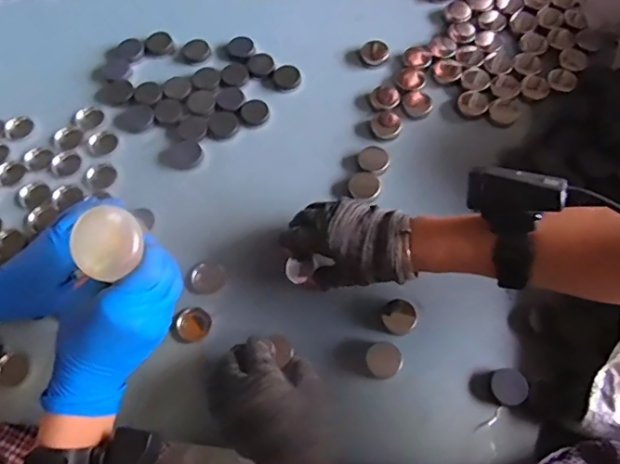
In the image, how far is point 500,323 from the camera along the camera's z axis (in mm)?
516

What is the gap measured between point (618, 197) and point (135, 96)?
549 mm

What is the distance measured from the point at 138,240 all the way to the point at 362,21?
1.472ft

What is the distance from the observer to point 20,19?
692mm

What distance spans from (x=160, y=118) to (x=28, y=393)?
12.92 inches

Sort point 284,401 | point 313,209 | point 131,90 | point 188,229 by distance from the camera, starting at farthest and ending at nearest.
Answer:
point 131,90
point 188,229
point 313,209
point 284,401

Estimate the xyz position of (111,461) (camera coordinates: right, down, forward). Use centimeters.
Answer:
(-15.3, 17.7, 40.1)

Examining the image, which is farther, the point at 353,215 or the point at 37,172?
the point at 37,172

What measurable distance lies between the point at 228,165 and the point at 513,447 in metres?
0.407

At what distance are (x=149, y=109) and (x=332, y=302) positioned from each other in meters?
0.320

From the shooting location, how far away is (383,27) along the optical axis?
0.682 m

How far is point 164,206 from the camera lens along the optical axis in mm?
583

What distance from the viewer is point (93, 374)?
1.322 feet

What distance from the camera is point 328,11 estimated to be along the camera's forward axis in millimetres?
702

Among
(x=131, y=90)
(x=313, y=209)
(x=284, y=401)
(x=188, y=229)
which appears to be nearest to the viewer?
(x=284, y=401)

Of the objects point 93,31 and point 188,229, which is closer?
point 188,229

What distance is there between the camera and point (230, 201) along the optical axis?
587 millimetres

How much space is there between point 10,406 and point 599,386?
1.786ft

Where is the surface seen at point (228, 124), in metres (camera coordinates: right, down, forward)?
(-0.096, -0.126, 0.615)

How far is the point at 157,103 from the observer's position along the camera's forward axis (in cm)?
62.4

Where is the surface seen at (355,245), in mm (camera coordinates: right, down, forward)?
(40, 12, 468)

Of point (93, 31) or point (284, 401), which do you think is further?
point (93, 31)

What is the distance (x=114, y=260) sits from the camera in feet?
1.310
